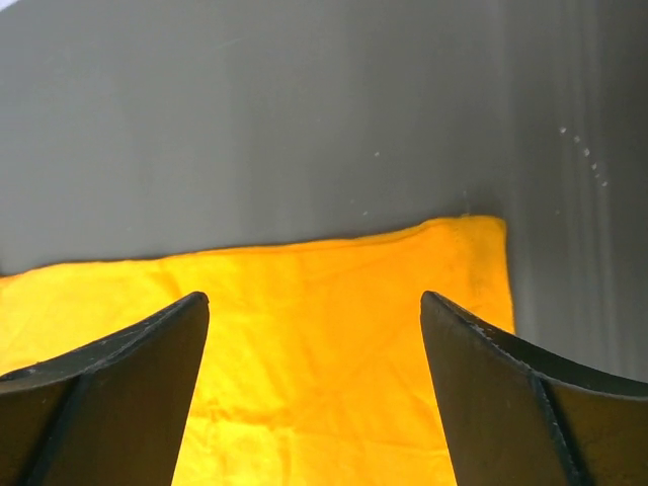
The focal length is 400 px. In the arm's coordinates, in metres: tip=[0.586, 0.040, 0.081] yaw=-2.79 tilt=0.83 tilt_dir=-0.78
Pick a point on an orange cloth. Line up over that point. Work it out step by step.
Orange cloth: pixel (314, 395)
Going straight down, the gripper lands at: (358, 274)
Error right in the picture: about -0.027 m
Error up in the picture: about -0.072 m
Picture right, in the arm's axes = (cos(yaw), sin(yaw)) = (cos(-2.79), sin(-2.79)) = (-0.939, -0.344)
Picture up, in the arm's axes = (-sin(yaw), cos(yaw)) = (0.344, -0.939)
Move = error right * picture right + error up * picture up = -0.027 * (-0.939, -0.344) + (-0.072) * (0.344, -0.939) = (0.001, 0.077) m
Target = tip + move = (0.586, 0.040) + (0.001, 0.077) = (0.587, 0.117) m
Distance to move = sqrt(0.001^2 + 0.077^2) = 0.077 m
Lined up already (within 0.02 m)? 0.077 >= 0.02, so no
